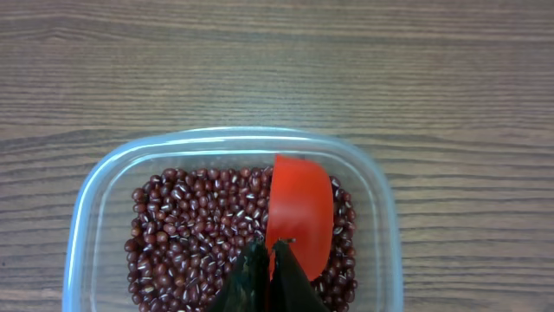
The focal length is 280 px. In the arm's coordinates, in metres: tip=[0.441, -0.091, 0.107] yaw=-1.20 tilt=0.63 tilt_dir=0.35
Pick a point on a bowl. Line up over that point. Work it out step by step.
Bowl: at (89, 282)
Spot straight below the gripper: (273, 233)
Offset right in the picture ≈ -0.090 m
Offset up in the picture ≈ -0.020 m
Picture right, in the arm's axes = (cos(yaw), sin(yaw)) = (cos(-1.20), sin(-1.20)) = (0.362, -0.932)
Picture up, in the arm's axes = (-sin(yaw), cos(yaw)) = (0.932, 0.362)
Move = offset right × picture right + offset up × picture up = -0.090 × (0.362, -0.932) + (-0.020) × (0.932, 0.362) = (-0.051, 0.077) m
Goal = tip + move = (0.441, -0.091) + (-0.051, 0.077) = (0.390, -0.014) m
Length of the move = √((-0.051)² + 0.077²) = 0.092 m
Already lined up (within 0.02 m)? 0.092 ≥ 0.02, so no
